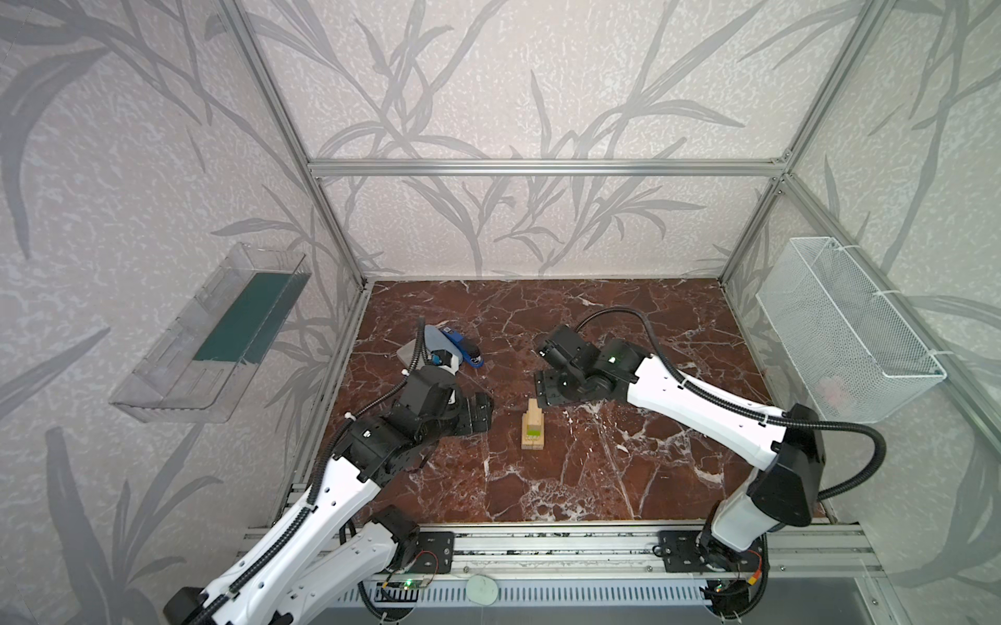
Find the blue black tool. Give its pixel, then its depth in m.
(470, 352), 1.012 m
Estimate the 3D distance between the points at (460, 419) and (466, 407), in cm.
2.5
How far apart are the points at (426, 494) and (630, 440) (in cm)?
47.7
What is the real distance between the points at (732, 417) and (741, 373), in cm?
65.7
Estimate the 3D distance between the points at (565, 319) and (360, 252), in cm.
66.6
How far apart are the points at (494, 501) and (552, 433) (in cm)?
19.8
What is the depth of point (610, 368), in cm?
52.8
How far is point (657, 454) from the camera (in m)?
0.882
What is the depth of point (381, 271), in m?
1.255
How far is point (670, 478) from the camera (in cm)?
85.0
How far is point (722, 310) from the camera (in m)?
1.169
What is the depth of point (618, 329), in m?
1.119
